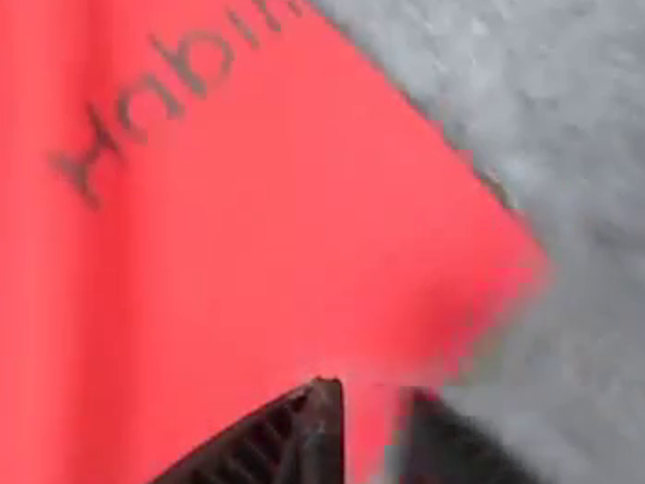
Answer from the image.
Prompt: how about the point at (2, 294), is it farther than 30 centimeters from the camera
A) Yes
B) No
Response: B

